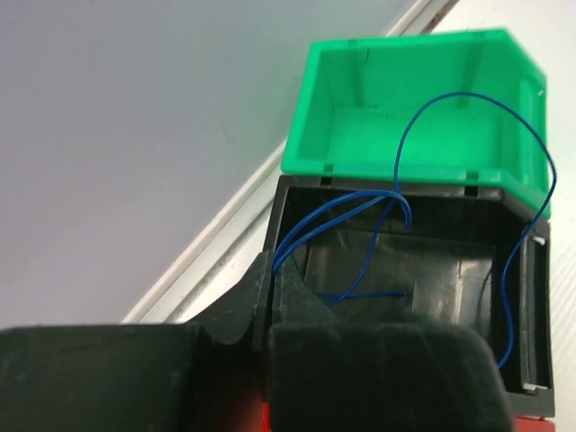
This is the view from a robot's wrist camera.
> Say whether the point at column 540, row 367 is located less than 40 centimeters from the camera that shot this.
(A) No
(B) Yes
B
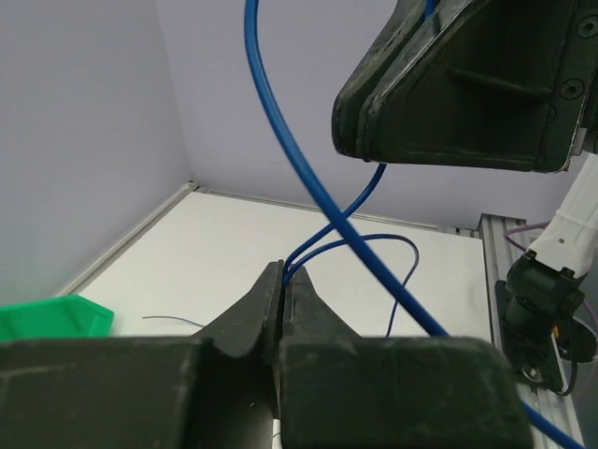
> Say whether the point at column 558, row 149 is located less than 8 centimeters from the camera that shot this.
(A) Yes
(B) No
B
